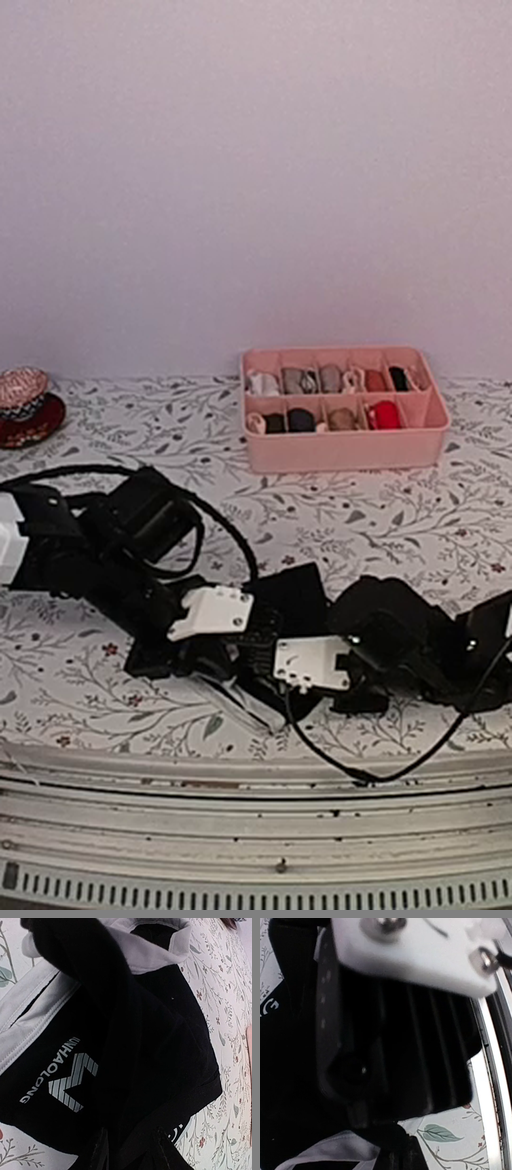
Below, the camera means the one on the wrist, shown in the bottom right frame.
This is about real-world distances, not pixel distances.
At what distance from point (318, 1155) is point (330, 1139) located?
17 millimetres

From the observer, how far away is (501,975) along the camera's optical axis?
173 mm

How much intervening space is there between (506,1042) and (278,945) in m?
0.19

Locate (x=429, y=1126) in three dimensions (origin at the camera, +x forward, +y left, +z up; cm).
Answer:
(15.9, -3.5, -6.8)

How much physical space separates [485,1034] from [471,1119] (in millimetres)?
77

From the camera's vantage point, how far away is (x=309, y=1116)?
15.0 cm

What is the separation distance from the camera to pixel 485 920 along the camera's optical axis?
0.161 ft

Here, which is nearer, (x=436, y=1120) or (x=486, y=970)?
(x=486, y=970)

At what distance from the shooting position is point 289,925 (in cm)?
7.0

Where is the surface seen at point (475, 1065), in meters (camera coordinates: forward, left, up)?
(0.165, -0.075, -0.019)

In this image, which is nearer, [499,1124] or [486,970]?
[486,970]

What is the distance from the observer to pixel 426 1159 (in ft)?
0.51

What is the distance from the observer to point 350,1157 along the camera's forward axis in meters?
0.14

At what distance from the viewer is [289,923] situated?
70mm

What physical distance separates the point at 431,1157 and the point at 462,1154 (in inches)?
1.06

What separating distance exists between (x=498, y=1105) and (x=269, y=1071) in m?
0.20

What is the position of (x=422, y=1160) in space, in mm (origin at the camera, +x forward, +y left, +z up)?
(71, -13, -45)

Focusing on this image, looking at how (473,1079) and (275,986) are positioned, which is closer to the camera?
(473,1079)

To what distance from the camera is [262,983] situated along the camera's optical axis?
7.93 inches

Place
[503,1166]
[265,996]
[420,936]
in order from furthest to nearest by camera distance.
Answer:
[265,996] > [503,1166] > [420,936]

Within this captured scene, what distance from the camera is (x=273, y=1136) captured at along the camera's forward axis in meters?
0.15

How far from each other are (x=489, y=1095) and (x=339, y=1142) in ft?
0.42

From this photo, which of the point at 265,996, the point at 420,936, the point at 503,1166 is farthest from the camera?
the point at 265,996
